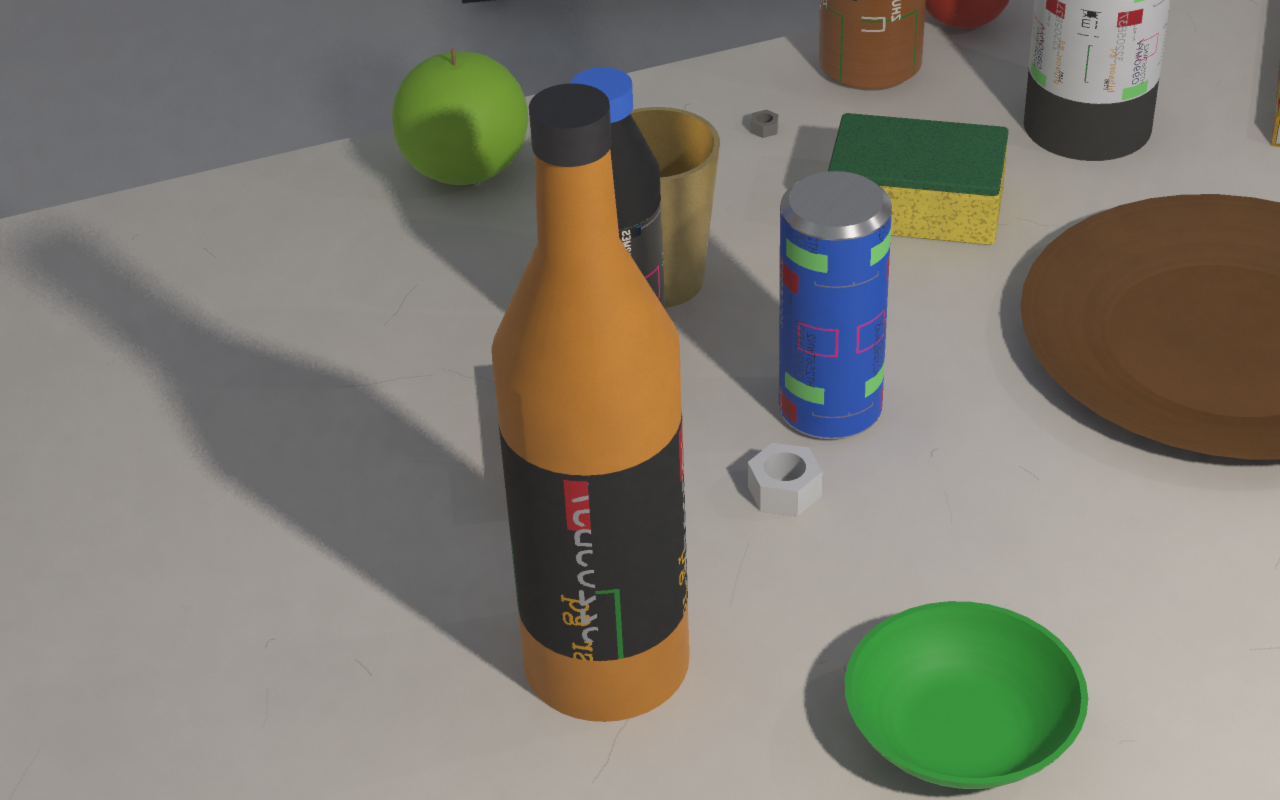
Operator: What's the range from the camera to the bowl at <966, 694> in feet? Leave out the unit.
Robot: 3.2
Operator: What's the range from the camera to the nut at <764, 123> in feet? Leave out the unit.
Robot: 4.3
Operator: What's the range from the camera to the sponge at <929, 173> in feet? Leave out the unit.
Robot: 4.0
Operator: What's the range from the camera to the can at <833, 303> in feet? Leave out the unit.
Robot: 3.4
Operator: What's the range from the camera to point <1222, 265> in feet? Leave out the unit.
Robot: 4.0
